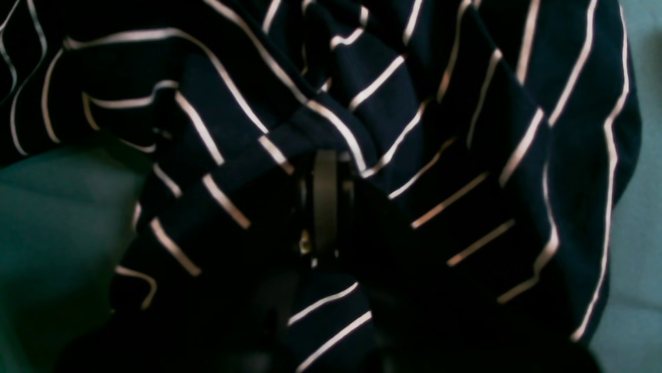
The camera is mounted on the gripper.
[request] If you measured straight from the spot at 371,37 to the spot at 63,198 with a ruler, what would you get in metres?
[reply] Around 0.218 m.
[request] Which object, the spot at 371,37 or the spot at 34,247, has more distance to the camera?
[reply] The spot at 34,247 is deeper.
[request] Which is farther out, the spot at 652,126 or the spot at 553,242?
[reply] The spot at 652,126 is farther.
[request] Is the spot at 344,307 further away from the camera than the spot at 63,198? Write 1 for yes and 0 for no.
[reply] 0
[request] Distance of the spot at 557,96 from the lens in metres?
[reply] I'd estimate 0.130 m.
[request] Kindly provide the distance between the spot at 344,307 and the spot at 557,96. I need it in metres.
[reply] Just about 0.145 m.
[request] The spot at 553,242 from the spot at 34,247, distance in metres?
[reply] 0.297 m or so.
